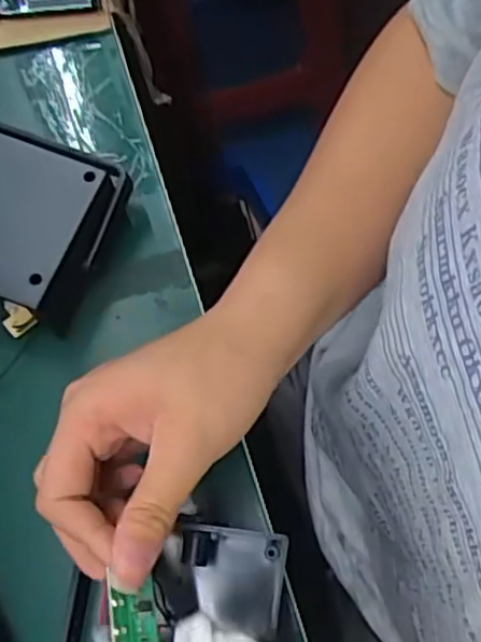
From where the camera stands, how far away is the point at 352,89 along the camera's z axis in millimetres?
373

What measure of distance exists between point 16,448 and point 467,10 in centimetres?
30.3

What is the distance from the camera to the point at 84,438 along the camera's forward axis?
254mm

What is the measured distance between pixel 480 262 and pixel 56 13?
32.5 centimetres

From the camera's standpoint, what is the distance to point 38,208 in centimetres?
35.1

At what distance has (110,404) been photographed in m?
0.255

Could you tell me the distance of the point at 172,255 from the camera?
0.381 m

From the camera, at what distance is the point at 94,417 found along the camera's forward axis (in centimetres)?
25.5

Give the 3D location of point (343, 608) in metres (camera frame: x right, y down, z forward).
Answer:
(0.077, 0.214, 0.486)

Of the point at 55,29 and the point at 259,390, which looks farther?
the point at 55,29

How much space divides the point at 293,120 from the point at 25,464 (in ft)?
3.126

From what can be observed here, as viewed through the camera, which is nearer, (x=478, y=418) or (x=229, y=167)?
(x=478, y=418)

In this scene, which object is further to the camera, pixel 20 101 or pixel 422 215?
pixel 20 101

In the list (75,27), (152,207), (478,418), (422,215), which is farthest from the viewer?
(75,27)

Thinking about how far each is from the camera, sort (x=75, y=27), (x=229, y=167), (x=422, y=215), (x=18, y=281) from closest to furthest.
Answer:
(x=422, y=215) < (x=18, y=281) < (x=75, y=27) < (x=229, y=167)

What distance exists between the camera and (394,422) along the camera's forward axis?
0.288 metres

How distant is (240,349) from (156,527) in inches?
2.93

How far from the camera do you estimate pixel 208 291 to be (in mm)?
1088

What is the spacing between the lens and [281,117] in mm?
1182

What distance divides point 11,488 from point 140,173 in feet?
0.610

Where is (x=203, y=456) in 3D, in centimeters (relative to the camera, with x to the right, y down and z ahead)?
(-1.4, 5.2, 25.5)

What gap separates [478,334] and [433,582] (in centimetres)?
13.2

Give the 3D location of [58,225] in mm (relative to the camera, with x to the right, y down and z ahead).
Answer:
(-89, -45, 347)
